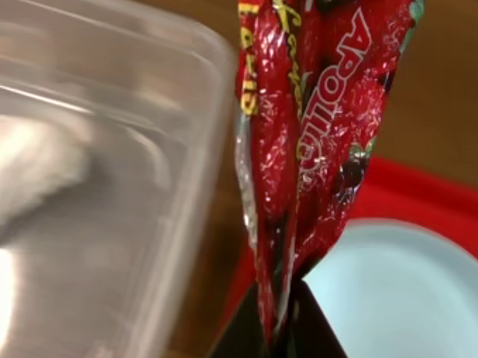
Q1. From the camera's own point of view, is the plate near column 425, row 316 toward its left or right?
A1. Right

Q2. If a crop mistakenly cut the part of the plate near column 425, row 316 out of the photo, which half was removed, right or left?
A2. Right

